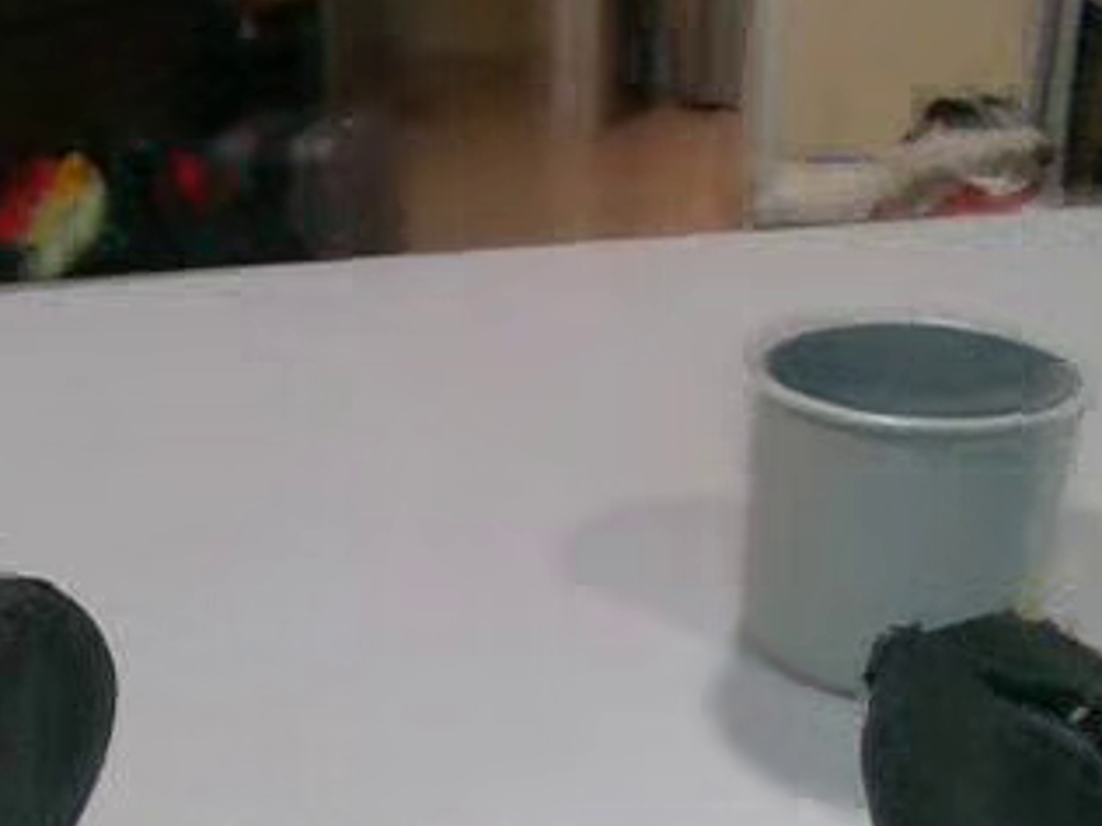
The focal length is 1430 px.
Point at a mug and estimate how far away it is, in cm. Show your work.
Position in the image: (911, 496)
Edges: (749, 502), (1059, 515)
Size in the image = √((1059 - 749)² + (515 - 502)²) = 310 px
Actual size ≈ 7.6 cm
Depth = focal length · actual size / size in the image = 1430 · 7.6 / 310 = 35.1 cm
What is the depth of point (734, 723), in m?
0.373
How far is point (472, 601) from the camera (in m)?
0.435
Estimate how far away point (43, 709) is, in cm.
9.1
